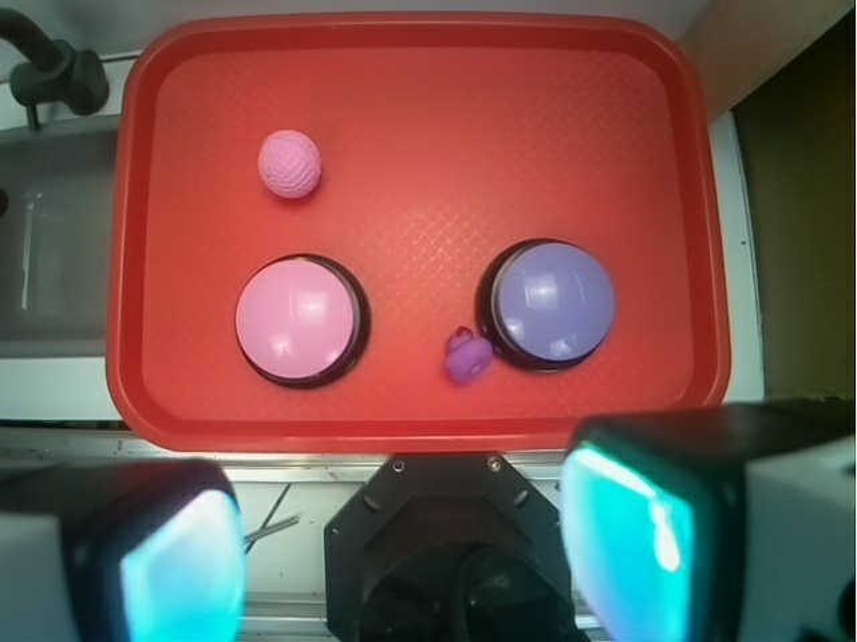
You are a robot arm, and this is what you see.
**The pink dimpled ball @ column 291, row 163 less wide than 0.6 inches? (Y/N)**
N

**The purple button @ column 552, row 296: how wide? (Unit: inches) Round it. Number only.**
3

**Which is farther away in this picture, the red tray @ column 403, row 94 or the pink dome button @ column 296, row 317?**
red tray

